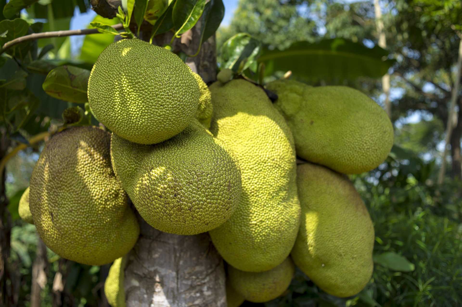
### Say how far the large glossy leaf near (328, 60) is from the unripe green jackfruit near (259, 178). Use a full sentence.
Measured point to point, the large glossy leaf near (328, 60) and the unripe green jackfruit near (259, 178) are 3.7 ft apart.

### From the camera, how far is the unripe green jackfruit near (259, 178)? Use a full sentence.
By my estimate, the unripe green jackfruit near (259, 178) is 4.0 ft from the camera.

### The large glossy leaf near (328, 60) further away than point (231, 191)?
Yes.

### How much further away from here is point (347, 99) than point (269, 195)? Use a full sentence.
Depth-wise, point (347, 99) exceeds point (269, 195) by 0.6 ft.

